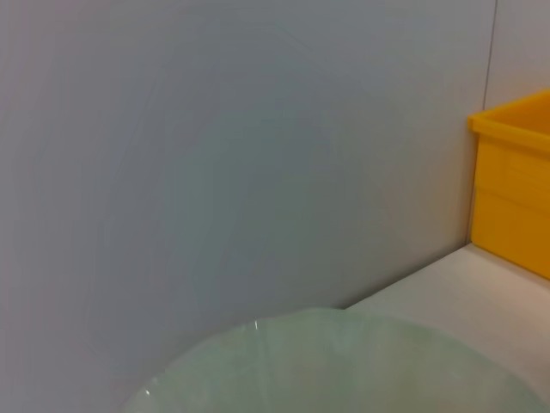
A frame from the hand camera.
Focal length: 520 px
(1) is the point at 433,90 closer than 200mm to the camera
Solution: no
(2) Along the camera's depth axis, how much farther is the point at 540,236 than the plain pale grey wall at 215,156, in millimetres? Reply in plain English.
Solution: About 111mm further away.
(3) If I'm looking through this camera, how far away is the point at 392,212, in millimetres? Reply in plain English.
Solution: 401mm from the camera.
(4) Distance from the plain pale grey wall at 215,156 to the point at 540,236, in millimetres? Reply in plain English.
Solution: Straight line: 267mm.
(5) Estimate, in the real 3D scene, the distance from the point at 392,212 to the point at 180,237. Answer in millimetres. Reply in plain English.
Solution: Straight line: 177mm.
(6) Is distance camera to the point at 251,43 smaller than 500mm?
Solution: yes
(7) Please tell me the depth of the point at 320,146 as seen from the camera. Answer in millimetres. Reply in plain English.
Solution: The point at 320,146 sits about 335mm away.
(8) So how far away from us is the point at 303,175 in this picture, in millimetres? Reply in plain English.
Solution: I'd estimate 336mm.
